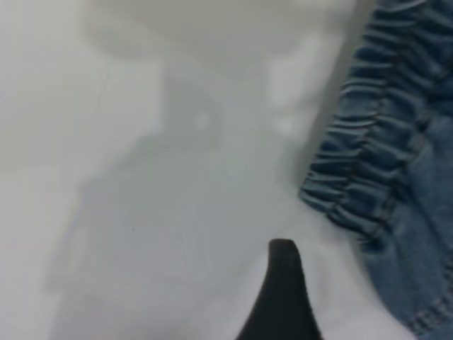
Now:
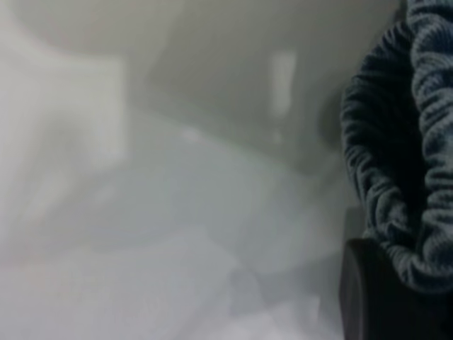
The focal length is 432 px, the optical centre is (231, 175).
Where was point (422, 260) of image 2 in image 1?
on the gripper
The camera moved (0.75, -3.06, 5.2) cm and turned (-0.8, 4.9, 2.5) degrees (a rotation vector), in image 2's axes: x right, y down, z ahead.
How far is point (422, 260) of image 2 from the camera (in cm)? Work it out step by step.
Match in image 1: it moves with the camera, so can't triangulate
Depth by eye ≈ 10.5 cm
